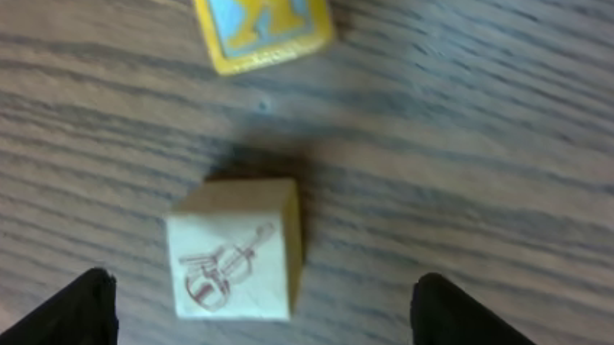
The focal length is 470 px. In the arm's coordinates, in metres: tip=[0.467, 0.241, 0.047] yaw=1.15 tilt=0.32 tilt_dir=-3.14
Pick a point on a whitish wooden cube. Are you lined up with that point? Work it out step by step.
Whitish wooden cube: at (232, 222)
Going straight down, the gripper lands at: (286, 253)
Gap right in the picture ≈ -0.014 m
Gap up in the picture ≈ 0.008 m
Picture right, in the arm's axes = (cos(yaw), sin(yaw)) = (cos(1.15), sin(1.15)) = (0.408, 0.913)
Picture up, in the arm's axes = (-sin(yaw), cos(yaw)) = (-0.913, 0.408)
Move = gap right * picture right + gap up * picture up = -0.014 * (0.408, 0.913) + 0.008 * (-0.913, 0.408) = (-0.013, -0.010) m
Target = tip + move = (0.467, 0.241) + (-0.013, -0.010) = (0.454, 0.231) m
Distance to move = sqrt((-0.013)^2 + (-0.010)^2) = 0.016 m
Lined up (within 0.02 m)? 0.016 < 0.02, so yes
